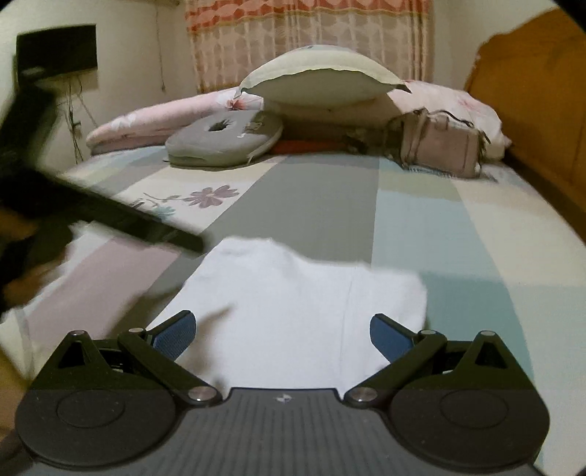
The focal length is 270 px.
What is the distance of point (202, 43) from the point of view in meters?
2.081

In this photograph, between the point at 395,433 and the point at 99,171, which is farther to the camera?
the point at 99,171

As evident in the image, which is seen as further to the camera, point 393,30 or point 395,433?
point 393,30

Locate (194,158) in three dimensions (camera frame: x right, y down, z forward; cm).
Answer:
(-23.2, -24.0, 65.9)

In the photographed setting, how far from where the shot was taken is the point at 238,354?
0.650 feet

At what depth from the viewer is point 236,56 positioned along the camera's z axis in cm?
210.0

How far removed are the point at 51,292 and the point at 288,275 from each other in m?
0.348

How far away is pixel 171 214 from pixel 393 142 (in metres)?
0.607

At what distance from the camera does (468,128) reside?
494mm

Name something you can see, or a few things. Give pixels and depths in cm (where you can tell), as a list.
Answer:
- striped bedspread (311,205): 43.7 cm
- pinkish bag (440,147): 54.9 cm
- grey ring cushion (223,139)
- cream pillow (322,79): 57.2 cm
- pink floral quilt (147,123): 97.7 cm

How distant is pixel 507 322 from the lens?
0.199 metres

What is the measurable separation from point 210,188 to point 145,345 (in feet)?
1.677

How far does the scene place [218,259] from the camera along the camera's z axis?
287 mm

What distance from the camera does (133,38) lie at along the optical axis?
1.634 metres

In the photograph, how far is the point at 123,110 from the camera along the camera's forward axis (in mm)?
1849

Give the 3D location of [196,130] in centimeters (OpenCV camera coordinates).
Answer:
(-25.2, -35.1, 71.5)

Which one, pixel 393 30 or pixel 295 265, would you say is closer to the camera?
pixel 295 265

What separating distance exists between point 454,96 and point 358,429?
3.194 feet
